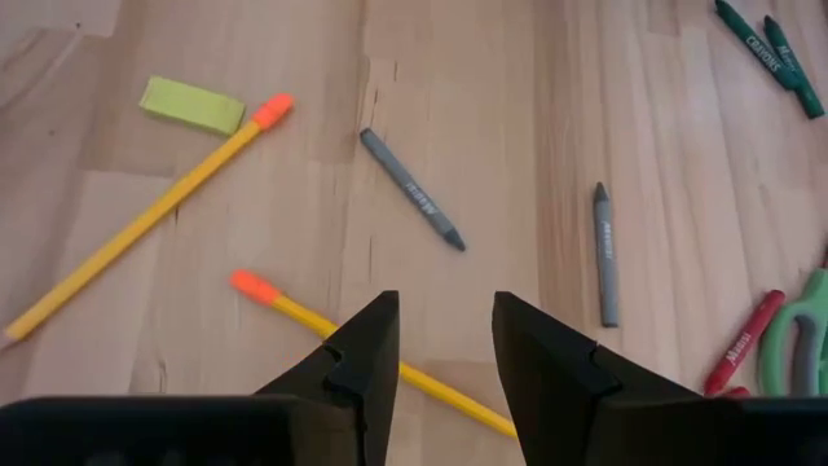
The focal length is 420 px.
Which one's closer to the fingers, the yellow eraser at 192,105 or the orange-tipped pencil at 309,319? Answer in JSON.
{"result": "orange-tipped pencil"}

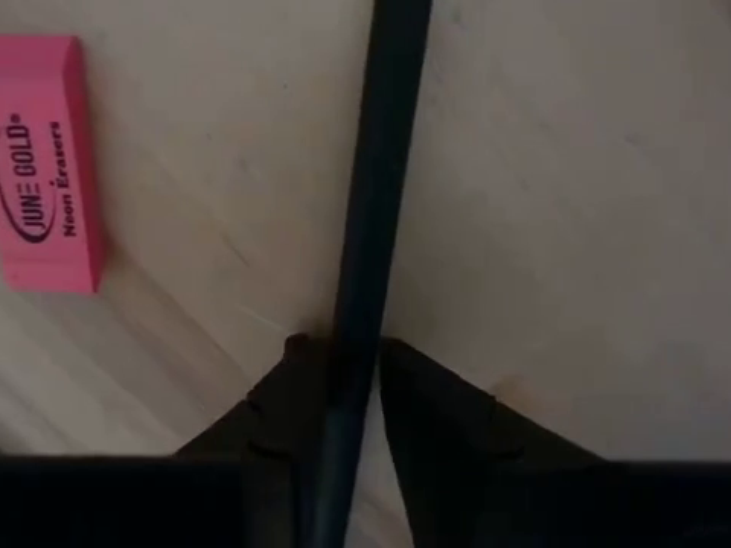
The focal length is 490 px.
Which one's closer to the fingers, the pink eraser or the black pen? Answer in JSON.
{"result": "black pen"}

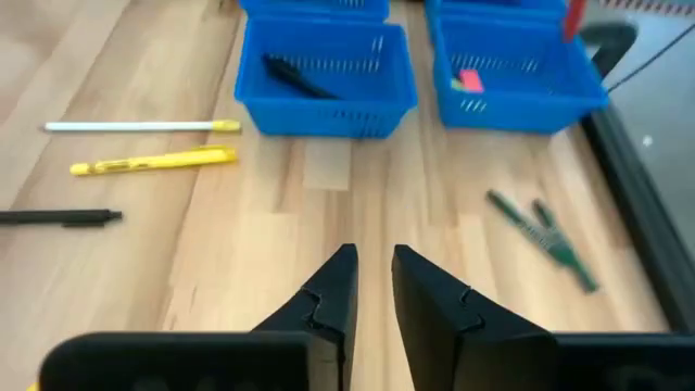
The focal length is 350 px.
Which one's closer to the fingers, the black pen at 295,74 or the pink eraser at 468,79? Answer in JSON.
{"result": "black pen"}

